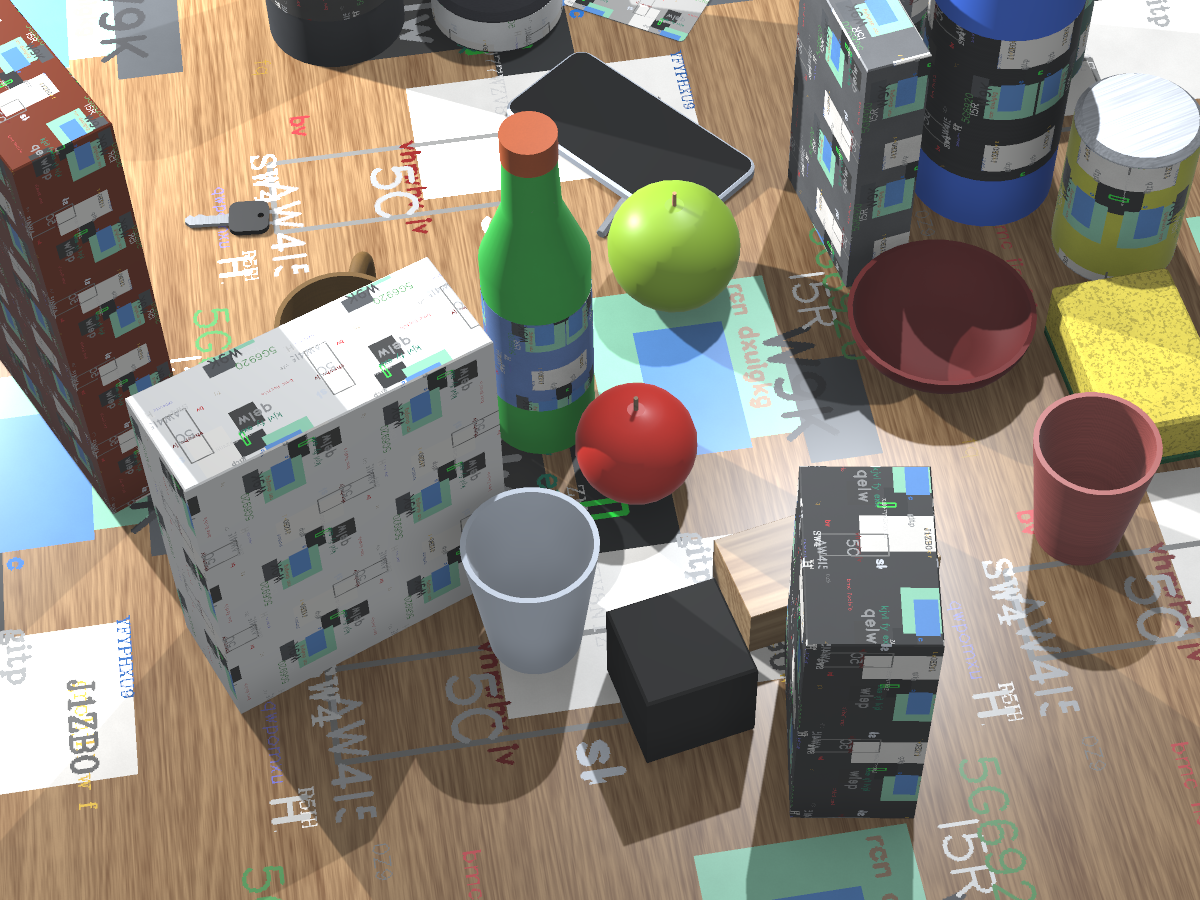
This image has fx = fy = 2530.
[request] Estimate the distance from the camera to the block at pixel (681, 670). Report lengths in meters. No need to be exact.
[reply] 1.3 meters
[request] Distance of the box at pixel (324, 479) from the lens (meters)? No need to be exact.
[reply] 1.2 meters
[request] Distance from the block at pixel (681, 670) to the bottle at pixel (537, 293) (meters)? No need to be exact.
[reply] 0.2 meters
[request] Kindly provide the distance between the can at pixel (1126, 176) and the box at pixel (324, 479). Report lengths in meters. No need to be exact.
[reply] 0.5 meters
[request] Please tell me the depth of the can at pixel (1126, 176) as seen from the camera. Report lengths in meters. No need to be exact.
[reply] 1.4 meters
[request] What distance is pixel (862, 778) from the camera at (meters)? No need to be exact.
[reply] 1.3 meters
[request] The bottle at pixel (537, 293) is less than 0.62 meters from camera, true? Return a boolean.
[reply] False
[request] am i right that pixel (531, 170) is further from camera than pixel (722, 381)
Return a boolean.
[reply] False
